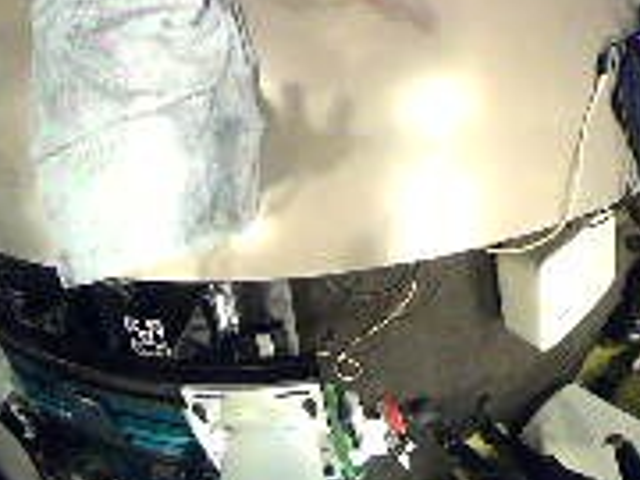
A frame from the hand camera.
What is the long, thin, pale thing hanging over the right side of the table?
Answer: A cord or cable
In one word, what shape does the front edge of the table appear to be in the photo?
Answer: Curved
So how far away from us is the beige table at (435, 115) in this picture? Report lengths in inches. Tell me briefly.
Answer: Around 9.9 inches.
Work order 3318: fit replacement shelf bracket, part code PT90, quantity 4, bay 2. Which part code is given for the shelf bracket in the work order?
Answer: PT90
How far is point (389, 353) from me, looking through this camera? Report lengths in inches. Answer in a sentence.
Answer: It's roughly 46.6 inches from the lens.
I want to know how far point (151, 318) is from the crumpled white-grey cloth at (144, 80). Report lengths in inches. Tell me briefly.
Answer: Roughly 9.9 inches.
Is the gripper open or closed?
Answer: The gripper isn't in view, so it can't be told.
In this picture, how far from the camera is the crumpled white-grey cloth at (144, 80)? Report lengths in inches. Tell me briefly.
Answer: Approximately 7.6 inches.
